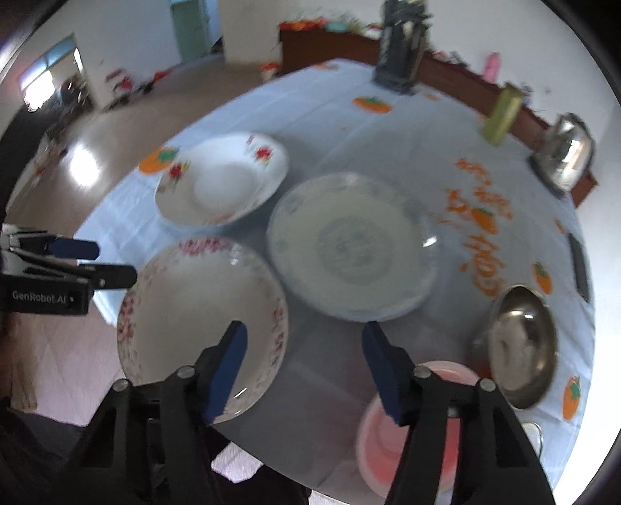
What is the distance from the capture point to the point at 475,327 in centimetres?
20.7

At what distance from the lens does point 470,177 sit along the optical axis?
322 mm

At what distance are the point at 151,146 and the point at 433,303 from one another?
258.2 centimetres

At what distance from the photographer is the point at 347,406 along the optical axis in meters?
0.179

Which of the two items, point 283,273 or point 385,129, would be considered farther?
point 385,129

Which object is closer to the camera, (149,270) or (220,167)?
(149,270)

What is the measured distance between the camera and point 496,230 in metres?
0.269

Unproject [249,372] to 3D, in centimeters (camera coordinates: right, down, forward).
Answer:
(-4.8, 9.4, 19.1)

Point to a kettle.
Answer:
[567, 152]

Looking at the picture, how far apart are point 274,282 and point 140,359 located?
159 mm

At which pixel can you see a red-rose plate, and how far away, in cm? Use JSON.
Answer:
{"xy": [221, 179], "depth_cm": 30.2}

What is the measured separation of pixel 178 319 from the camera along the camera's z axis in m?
0.214

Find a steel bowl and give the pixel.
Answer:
(520, 346)

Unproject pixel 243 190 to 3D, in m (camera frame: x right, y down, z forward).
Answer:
(-0.078, -0.098, 0.291)

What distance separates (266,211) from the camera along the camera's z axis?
276mm

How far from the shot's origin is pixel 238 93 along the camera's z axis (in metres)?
2.220

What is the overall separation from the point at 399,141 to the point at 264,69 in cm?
303.3

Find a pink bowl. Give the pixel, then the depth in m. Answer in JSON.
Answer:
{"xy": [388, 439], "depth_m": 0.162}

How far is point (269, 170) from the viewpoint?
0.946 feet

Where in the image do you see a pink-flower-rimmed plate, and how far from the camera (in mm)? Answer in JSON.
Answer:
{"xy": [194, 311], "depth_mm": 219}

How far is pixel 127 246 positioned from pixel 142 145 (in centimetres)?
244.7

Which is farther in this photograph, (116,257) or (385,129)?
(385,129)

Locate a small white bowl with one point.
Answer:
(532, 431)
